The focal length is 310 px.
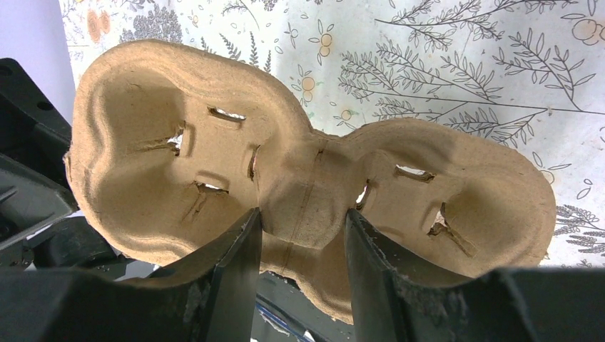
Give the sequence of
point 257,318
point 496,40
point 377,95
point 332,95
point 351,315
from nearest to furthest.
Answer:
point 351,315, point 496,40, point 377,95, point 332,95, point 257,318

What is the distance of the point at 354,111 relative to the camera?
0.772 ft

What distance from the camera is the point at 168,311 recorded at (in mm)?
50

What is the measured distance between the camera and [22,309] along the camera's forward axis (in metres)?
0.031

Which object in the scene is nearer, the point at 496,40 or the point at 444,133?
the point at 444,133

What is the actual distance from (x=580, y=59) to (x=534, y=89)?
0.071 feet

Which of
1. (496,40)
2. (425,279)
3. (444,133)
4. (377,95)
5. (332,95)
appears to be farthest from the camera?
(332,95)

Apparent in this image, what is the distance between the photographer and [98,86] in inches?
4.84

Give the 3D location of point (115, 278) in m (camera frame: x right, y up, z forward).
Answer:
(-0.249, -0.136, 0.402)

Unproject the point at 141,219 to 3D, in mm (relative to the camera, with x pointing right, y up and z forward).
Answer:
(-80, -22, 149)

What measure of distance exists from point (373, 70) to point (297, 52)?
0.069 metres

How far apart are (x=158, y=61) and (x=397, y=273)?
0.114 m

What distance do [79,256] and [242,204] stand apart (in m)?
0.317

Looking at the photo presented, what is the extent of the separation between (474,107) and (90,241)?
16.87 inches

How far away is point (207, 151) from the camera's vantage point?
15.4cm

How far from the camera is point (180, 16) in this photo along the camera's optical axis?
329mm

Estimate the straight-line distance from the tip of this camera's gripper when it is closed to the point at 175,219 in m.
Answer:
0.065

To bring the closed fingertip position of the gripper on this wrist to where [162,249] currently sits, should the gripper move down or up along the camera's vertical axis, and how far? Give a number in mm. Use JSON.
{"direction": "down", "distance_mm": 18}

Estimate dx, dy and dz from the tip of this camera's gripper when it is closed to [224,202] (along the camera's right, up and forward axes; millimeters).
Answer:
(-42, 3, 13)

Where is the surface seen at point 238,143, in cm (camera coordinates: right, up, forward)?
(-3.2, 1.5, 15.0)

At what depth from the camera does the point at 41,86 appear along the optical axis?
54.3cm

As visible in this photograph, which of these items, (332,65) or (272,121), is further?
(332,65)

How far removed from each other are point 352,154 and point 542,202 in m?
0.079

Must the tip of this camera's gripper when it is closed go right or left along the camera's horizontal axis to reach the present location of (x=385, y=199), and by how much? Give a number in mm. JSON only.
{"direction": "right", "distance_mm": 40}

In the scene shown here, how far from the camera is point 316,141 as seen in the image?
127 mm

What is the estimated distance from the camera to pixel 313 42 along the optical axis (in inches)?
9.48
